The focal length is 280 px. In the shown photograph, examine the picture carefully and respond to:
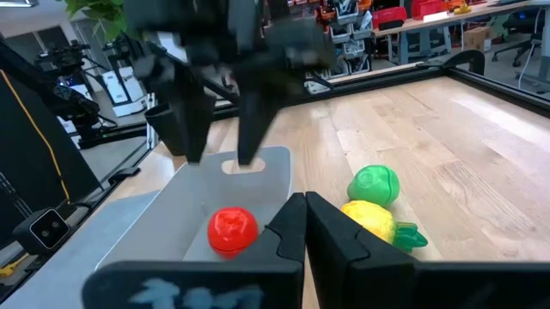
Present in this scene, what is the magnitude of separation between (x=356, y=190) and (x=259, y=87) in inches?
7.18

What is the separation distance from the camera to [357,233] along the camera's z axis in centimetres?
7.0

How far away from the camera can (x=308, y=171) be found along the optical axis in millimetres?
442

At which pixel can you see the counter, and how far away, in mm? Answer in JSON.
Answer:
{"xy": [481, 163], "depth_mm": 365}

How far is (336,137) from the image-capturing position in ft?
1.719

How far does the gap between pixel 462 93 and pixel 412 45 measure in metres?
2.715

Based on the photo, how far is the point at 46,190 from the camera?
7.237ft

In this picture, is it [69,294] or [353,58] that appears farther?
[353,58]

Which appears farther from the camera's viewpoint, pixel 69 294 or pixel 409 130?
pixel 409 130

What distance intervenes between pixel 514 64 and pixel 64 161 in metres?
4.638

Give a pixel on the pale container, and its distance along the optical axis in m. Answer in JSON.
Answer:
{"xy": [155, 225], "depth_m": 0.292}

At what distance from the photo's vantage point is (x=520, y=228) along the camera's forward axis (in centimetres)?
26.6

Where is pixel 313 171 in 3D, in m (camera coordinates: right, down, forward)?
(0.058, 0.023, 0.439)

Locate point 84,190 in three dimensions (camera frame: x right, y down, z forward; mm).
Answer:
(-1702, 304, 2458)

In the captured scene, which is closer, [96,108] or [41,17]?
[96,108]

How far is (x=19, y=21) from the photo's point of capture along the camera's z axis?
3.870 meters

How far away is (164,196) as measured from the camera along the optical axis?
31.6 cm

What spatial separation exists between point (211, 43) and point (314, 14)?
2156mm

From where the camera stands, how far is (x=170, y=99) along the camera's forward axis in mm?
247
